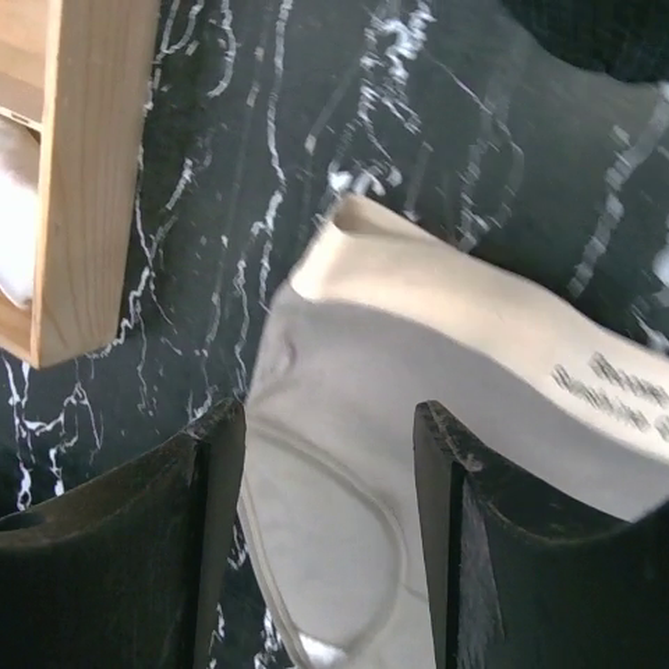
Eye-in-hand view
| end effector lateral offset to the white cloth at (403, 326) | right by 0.028 m |
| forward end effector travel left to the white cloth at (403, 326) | 0.082 m |
